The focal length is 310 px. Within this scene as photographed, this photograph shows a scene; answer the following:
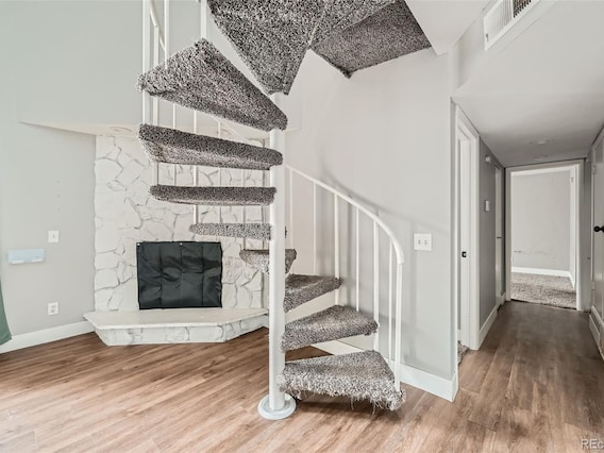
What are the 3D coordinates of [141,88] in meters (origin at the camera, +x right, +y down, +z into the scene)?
(-0.67, -0.58, 1.31)

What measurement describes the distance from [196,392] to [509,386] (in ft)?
6.99

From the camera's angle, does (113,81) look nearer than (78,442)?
No

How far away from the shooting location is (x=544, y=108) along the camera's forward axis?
2116 millimetres

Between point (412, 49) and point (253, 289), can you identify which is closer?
point (412, 49)

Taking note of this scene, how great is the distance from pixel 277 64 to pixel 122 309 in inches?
118

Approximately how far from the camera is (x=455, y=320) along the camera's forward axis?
2039mm

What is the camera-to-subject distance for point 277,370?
73.0 inches

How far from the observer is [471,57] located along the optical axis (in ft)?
5.65

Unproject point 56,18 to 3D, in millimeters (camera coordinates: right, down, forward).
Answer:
(-2204, -1873, 2827)

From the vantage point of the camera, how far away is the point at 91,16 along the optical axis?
2887 millimetres

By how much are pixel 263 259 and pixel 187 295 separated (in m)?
1.73

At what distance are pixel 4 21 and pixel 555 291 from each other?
7.47 m

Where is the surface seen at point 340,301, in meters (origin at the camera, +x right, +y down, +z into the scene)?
(0.32, 0.62, 2.55)

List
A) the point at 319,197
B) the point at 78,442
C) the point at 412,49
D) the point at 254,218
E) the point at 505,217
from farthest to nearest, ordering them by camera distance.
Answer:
the point at 505,217 → the point at 254,218 → the point at 319,197 → the point at 412,49 → the point at 78,442

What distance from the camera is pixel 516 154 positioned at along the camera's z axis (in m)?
3.52

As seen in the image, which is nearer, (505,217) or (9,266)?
(9,266)

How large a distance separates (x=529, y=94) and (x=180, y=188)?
2177 millimetres

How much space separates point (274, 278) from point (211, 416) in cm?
88

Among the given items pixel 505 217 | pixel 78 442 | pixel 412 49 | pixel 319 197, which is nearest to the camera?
pixel 78 442

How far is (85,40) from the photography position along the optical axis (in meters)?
2.86

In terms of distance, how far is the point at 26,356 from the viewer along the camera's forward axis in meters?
2.65

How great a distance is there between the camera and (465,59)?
1790 mm
